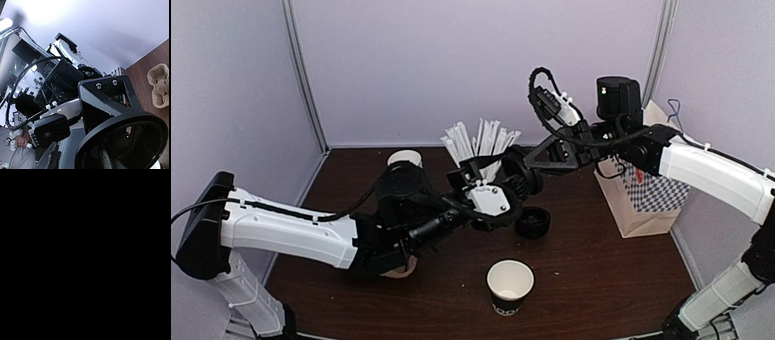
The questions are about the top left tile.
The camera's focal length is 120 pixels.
The cardboard cup carrier at (162, 86) is positioned to the gripper's right.
Counting only the direction the gripper points, the cardboard cup carrier at (162, 86) is ahead of the jaw tips by 28.1 centimeters.
